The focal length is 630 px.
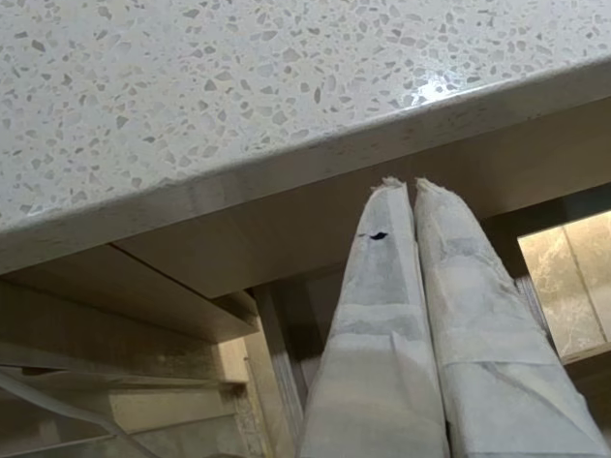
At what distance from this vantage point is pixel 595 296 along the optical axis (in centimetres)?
77.6

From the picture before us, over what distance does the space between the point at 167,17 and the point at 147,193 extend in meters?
0.065

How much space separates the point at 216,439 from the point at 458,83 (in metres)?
0.692

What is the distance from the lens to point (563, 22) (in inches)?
8.41

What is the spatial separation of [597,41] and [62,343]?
333mm

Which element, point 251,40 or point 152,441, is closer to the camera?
point 251,40

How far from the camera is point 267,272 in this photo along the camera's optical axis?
0.490 meters

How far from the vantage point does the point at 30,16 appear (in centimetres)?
23.3

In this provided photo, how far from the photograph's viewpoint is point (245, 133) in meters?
0.212

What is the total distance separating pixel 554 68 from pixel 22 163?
0.182 m

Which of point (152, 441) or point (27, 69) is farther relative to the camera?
point (152, 441)

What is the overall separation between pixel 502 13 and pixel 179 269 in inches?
10.29

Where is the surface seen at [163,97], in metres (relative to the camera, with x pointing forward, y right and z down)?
(0.219, -0.048, -0.045)

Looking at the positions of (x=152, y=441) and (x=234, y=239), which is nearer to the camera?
(x=234, y=239)

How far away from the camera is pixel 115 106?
0.721ft

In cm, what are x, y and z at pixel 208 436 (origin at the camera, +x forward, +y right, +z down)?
(77.5, -11.7, 25.4)

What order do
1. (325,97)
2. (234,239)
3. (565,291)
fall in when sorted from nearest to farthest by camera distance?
(325,97)
(234,239)
(565,291)

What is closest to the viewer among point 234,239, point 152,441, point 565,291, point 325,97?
point 325,97

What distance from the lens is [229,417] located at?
35.44 inches

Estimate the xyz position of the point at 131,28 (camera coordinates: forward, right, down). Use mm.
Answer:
(228, -61, -70)

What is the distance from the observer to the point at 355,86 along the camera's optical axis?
0.213 metres

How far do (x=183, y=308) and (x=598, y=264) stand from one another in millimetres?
544

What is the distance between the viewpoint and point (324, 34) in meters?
0.220
